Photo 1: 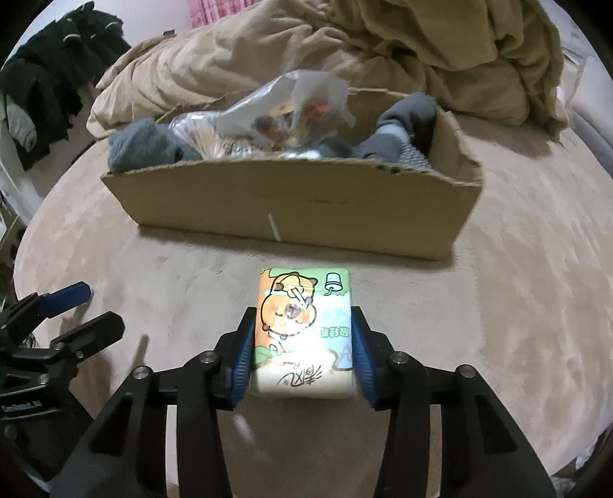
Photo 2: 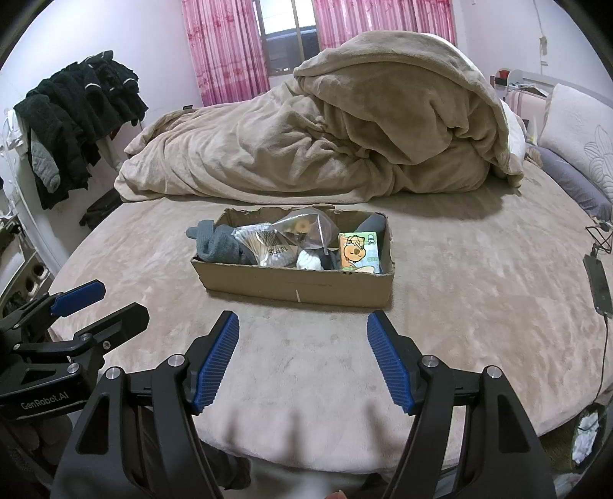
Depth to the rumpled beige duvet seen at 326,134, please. 18.2 in
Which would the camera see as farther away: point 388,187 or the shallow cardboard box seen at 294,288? Point 388,187
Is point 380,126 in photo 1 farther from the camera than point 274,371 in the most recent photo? No
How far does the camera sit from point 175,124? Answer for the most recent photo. 29.2 in
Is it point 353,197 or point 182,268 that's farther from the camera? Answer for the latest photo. Point 353,197
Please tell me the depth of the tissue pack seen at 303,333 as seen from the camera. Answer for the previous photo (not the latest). 3.9 in
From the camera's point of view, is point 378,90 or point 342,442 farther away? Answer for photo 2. Point 378,90
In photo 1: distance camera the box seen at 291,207 4.9 in
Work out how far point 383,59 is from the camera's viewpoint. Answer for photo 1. 10.1 in
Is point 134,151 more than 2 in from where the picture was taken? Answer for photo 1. Yes
